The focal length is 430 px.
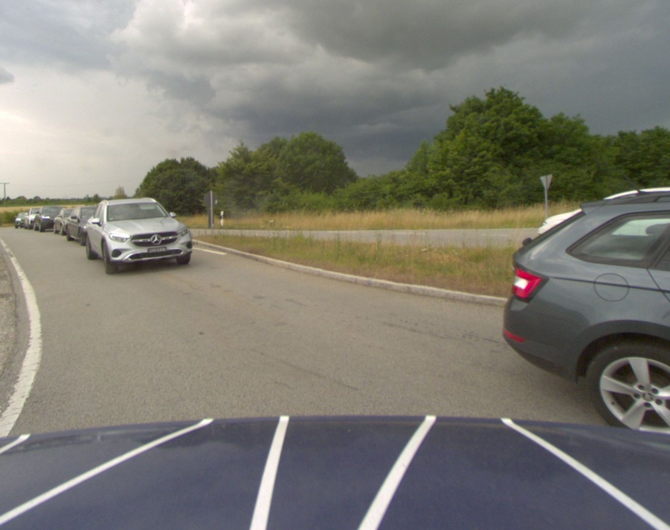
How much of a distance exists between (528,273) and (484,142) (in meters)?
31.9

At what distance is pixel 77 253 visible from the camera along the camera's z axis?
13780mm

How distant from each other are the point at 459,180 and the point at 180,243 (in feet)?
89.1

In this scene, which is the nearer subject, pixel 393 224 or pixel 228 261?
pixel 228 261

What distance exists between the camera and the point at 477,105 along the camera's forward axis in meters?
35.1

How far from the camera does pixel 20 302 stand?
7339 mm

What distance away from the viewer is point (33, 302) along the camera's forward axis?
287 inches

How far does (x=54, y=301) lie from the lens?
285 inches

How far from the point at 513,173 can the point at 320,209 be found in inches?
566

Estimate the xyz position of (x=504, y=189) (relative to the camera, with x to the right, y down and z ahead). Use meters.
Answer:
(11.68, -5.46, 31.55)

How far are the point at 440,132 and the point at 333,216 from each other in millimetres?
16065

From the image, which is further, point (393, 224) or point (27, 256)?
point (393, 224)

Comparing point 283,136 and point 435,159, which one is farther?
point 283,136

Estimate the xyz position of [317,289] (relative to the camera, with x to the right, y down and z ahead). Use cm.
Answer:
(-35, 40, 769)

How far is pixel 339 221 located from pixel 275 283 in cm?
1687

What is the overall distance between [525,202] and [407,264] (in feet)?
85.3

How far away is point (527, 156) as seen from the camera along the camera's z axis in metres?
32.9

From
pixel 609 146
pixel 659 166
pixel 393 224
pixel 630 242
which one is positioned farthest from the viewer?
pixel 609 146

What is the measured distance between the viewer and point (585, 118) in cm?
3321

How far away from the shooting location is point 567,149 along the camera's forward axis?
3306 cm

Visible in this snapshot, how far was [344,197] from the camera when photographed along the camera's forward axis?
3466 cm

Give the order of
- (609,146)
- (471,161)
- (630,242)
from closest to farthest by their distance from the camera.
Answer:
(630,242)
(471,161)
(609,146)

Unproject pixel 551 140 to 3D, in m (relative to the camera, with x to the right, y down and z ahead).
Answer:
(16.13, -9.52, 33.80)
